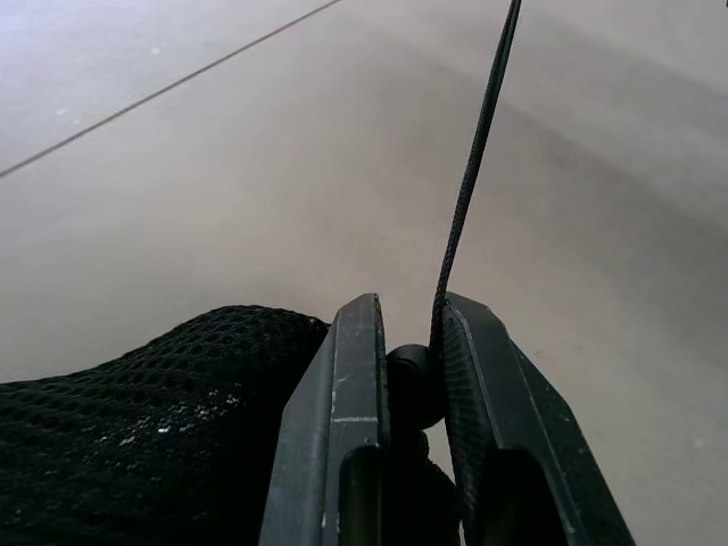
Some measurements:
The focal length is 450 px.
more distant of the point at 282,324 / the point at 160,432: point at 282,324
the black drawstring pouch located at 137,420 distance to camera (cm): 7.7
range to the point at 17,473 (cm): 7.2
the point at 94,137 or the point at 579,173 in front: point at 94,137
